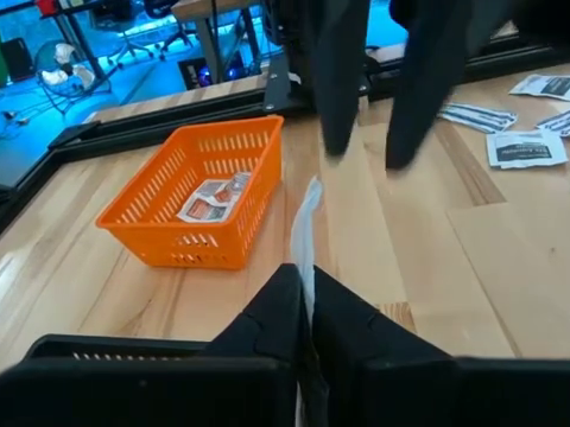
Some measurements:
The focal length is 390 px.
<question>What is the distance between the camera and the packet at [215, 199]?
a. 14.2 inches b. 33.3 inches c. 21.7 inches</question>
<answer>a</answer>
<question>Looking at this photo, would you say the spot at pixel [58, 288] is nearer to the camera than the spot at pixel [213, 96]?
a. Yes b. No</question>
<answer>a</answer>
<question>Let me check the distance from the orange tray at [179, 243] to the packet at [215, 199].
a. 7.4 inches b. 15.7 inches c. 3.4 inches d. 1.6 inches</question>
<answer>c</answer>
<question>How much farther from the camera is the spot at pixel [121, 119] than the orange tray at [179, 243]?
a. 6.4 inches b. 11.6 inches</question>
<answer>b</answer>
<question>Give me the range from the camera to the spot at pixel [101, 139].
a. 11.3 inches b. 21.1 inches</question>
<answer>b</answer>
<question>Tell me the distance from the viewpoint to the spot at pixel [461, 165].
a. 8.2 inches b. 13.4 inches</question>
<answer>b</answer>
